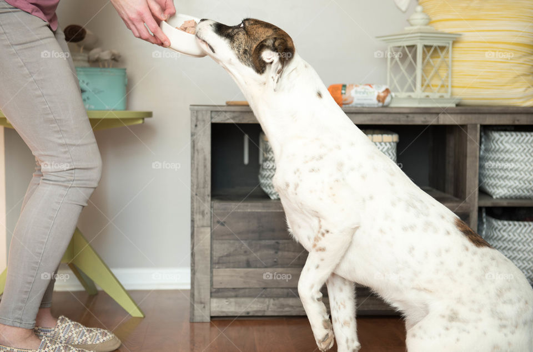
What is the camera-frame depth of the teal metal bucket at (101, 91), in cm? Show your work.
Edges: (78, 83), (127, 83)
Physical span across the line of sight ≈ 23.3 cm
Apparent span = 127 - 78 = 49 px
Focal length ≈ 520 px
Depth = focal length · physical span / apparent span = 520 · 23.3 / 49 = 247.3 cm
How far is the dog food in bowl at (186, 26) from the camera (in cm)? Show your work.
Edges: (176, 28), (195, 28)
Physical span across the line of sight ≈ 6.7 cm
Apparent span = 195 - 176 = 19 px
Depth = focal length · physical span / apparent span = 520 · 6.7 / 19 = 183.4 cm
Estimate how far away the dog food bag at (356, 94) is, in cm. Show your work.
Edges: (331, 95), (392, 96)
Physical span across the line of sight ≈ 27.7 cm
Apparent span = √((392 - 331)² + (96 - 95)²) = 61 px
Depth = focal length · physical span / apparent span = 520 · 27.7 / 61 = 236.1 cm
